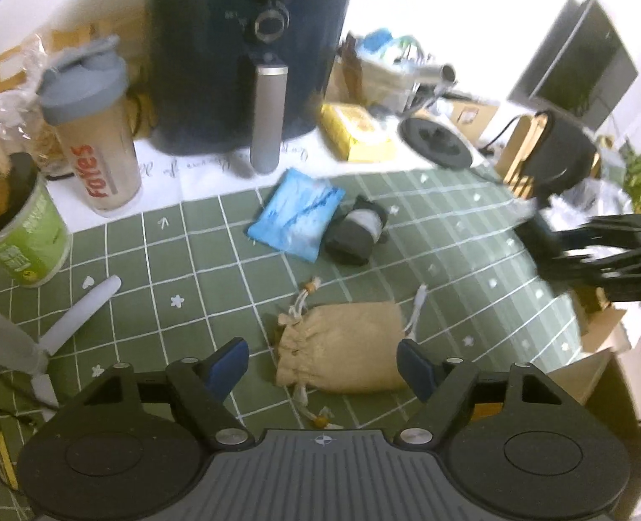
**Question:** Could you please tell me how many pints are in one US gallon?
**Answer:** 8 pints

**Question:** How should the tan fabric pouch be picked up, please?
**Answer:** Gently, by its soft middle

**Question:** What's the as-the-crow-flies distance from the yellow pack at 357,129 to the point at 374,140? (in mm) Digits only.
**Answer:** 30

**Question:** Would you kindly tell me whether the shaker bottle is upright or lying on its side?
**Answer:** Upright

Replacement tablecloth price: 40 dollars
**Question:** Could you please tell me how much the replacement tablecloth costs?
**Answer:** 40 dollars

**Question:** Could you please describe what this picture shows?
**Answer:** A gripper reaches over a cluttered table with a green checked cloth, where a small tan pouch, a blue packet, a dark rolled bundle, a shaker bottle and a black appliance can be seen.

